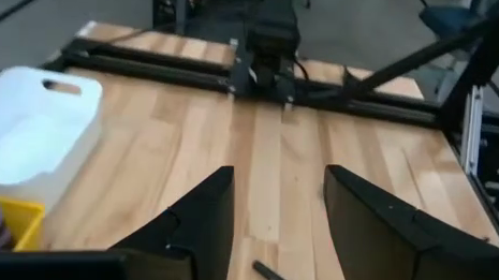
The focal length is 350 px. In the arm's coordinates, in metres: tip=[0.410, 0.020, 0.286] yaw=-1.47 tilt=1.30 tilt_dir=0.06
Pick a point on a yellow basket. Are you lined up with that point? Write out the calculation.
Yellow basket: at (23, 214)
Where the gripper would land if lowered vertically: below the image
Offset right in the image ≈ -0.218 m
Offset up in the image ≈ 0.156 m
Image right, in the arm's axes = (cos(yaw), sin(yaw)) = (cos(-1.47), sin(-1.47)) = (0.101, -0.995)
Image up, in the arm's axes = (-sin(yaw), cos(yaw)) = (0.995, 0.101)
Move = offset right · image right + offset up · image up = -0.218 · (0.101, -0.995) + 0.156 · (0.995, 0.101) = (0.133, 0.233) m
New position = tip + move = (0.410, 0.020) + (0.133, 0.233) = (0.543, 0.253) m
Distance to move = √(0.133² + 0.233²) = 0.268 m
Lined up (within 0.02 m)? 0.268 ≥ 0.02, so no
